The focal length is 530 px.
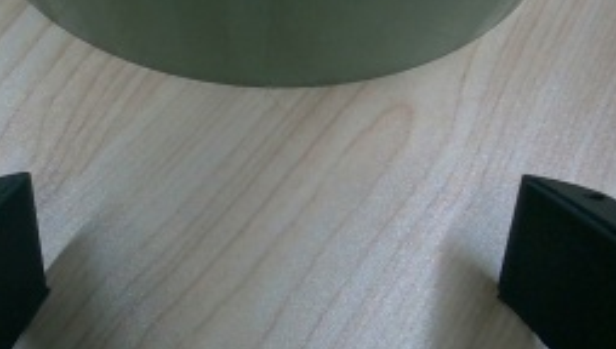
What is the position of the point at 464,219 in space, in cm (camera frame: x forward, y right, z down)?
(11.0, 3.1, 0.9)

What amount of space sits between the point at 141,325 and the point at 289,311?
0.027 metres

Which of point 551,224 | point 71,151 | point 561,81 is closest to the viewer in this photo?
point 551,224

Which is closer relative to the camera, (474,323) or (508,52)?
(474,323)

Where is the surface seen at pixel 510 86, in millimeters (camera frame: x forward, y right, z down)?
(128, 45, -20)

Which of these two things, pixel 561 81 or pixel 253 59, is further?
pixel 561 81

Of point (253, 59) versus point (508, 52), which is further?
point (508, 52)

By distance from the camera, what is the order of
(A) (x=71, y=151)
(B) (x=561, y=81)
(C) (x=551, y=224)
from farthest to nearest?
(B) (x=561, y=81) → (A) (x=71, y=151) → (C) (x=551, y=224)

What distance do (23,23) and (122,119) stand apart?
0.125 ft

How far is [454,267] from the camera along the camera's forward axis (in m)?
0.105

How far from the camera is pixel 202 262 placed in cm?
9.8

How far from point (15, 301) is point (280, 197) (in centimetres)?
5.3

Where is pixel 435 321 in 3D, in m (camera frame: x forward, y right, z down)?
(0.100, 0.023, 0.027)

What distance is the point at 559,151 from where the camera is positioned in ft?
0.397

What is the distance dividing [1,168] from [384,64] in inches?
3.33

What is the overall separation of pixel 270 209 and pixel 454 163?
4.0 cm

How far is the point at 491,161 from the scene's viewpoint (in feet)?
0.385

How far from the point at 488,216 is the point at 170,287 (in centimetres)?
6.4

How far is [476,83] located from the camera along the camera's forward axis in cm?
12.7

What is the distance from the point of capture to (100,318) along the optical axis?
91mm

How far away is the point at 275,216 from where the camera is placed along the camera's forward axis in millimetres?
105

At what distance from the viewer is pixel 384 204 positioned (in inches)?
4.30

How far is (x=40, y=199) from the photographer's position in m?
0.100
